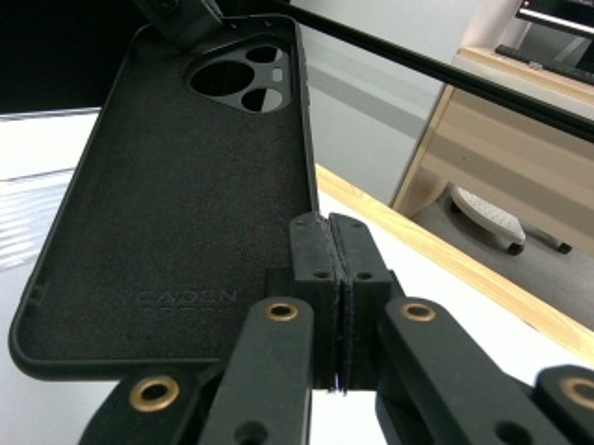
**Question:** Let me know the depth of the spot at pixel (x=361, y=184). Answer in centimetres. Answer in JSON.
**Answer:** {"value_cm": 167}

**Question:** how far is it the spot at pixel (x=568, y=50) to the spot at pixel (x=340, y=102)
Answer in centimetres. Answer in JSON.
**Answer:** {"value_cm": 102}

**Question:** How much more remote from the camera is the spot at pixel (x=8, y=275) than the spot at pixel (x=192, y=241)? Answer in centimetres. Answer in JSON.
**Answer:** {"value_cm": 18}

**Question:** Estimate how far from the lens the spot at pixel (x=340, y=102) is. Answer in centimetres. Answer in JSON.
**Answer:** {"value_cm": 161}

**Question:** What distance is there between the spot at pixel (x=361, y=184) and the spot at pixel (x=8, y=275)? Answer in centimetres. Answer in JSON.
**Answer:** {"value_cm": 148}

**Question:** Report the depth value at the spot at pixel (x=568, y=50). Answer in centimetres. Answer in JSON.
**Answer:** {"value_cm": 173}

